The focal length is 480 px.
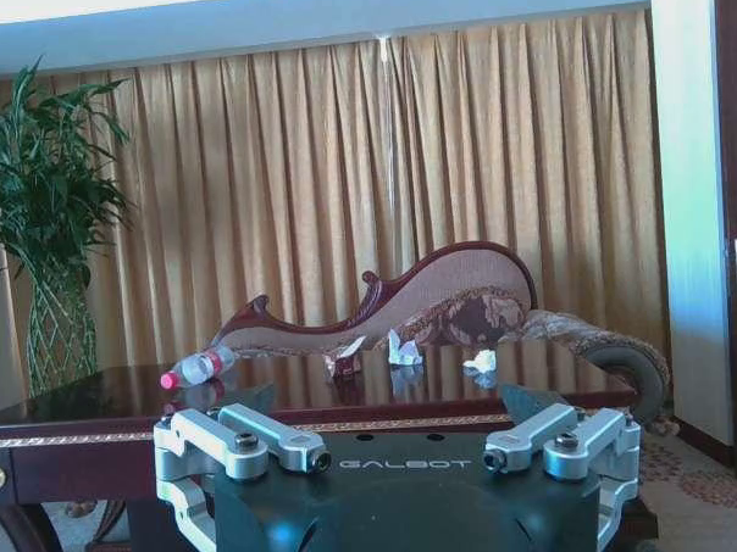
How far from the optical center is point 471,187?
9.595 ft

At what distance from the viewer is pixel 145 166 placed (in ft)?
9.87

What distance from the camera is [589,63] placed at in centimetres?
287.6

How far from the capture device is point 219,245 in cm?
301.5

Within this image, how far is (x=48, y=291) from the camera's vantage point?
233.3cm

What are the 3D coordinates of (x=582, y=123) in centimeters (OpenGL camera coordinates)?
(128.6, 91.7, -287.1)

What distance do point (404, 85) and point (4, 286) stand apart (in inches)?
111.86

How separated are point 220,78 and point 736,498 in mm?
3339

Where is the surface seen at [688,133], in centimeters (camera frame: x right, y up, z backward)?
(148.0, 66.1, -220.4)

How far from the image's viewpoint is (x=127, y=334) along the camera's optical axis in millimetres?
3051

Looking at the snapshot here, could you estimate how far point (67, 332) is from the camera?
2382mm

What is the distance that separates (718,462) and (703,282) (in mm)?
819

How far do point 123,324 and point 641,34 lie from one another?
3653 mm

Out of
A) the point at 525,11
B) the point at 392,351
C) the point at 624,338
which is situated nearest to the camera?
the point at 392,351

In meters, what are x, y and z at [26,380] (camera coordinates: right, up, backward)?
(-2.243, -0.689, -3.079)

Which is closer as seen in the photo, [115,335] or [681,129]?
[681,129]

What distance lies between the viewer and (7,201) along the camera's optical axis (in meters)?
2.21

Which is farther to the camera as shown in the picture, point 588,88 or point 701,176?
point 588,88

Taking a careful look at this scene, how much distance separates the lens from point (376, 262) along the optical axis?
2.92 meters

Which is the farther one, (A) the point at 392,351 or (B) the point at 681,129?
(B) the point at 681,129

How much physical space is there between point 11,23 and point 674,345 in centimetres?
359.5

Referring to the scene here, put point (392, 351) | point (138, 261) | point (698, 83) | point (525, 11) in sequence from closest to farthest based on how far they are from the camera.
point (392, 351) < point (698, 83) < point (525, 11) < point (138, 261)

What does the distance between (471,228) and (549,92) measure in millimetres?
938
